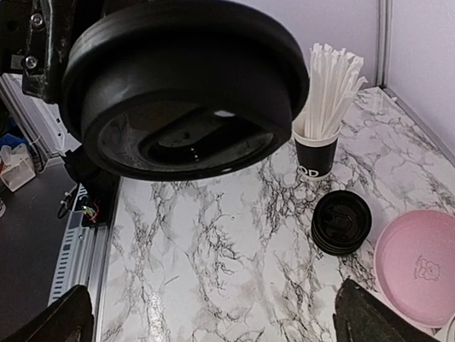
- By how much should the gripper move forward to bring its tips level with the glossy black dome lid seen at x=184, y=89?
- approx. 0.7 cm
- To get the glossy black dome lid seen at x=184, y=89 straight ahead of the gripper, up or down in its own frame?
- up
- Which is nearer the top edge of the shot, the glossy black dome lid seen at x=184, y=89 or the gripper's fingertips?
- the glossy black dome lid seen at x=184, y=89
